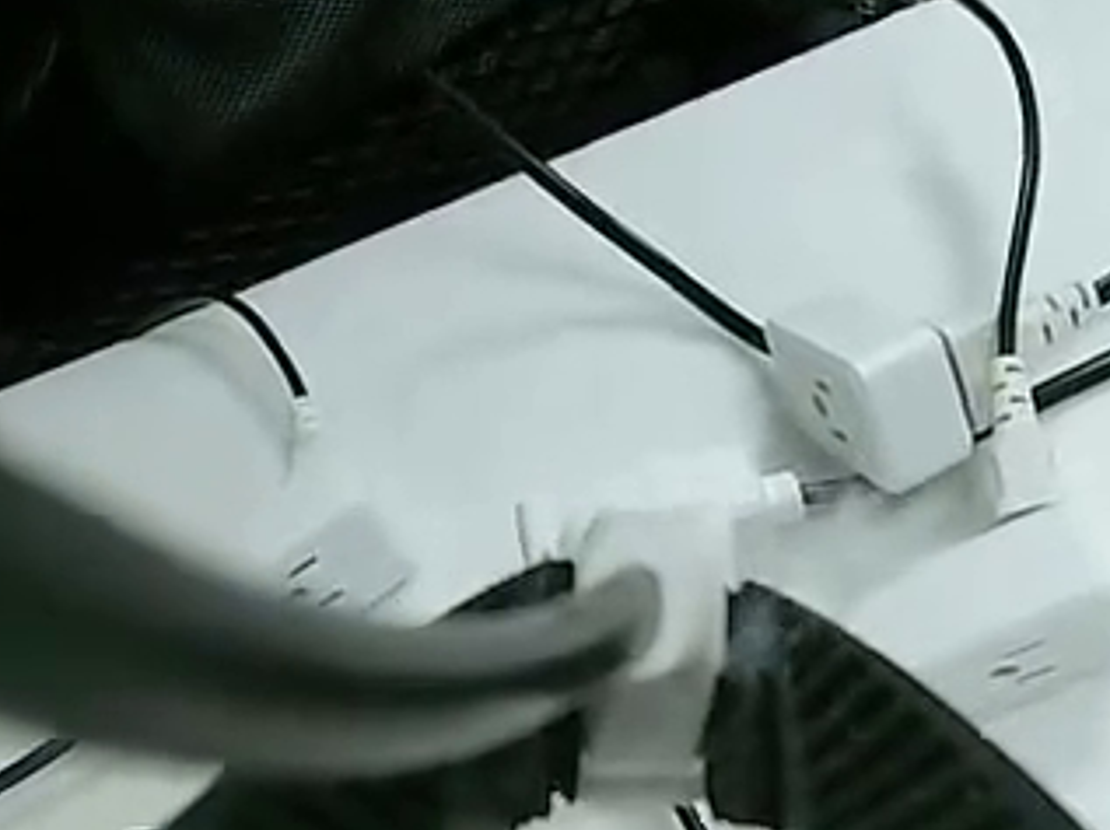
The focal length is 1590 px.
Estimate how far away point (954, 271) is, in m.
0.36
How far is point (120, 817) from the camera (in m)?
0.35
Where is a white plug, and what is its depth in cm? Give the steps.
Location: (1003, 621)
Opposite edges: (962, 543), (1020, 704)
Apparent span = sqrt((1020 - 962)^2 + (704 - 543)^2) = 171 px
Actual span: about 3.0 cm
Distance from the camera = focal length * actual span / apparent span = 1590 * 3.0 / 171 = 27.9 cm
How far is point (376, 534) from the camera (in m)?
0.36
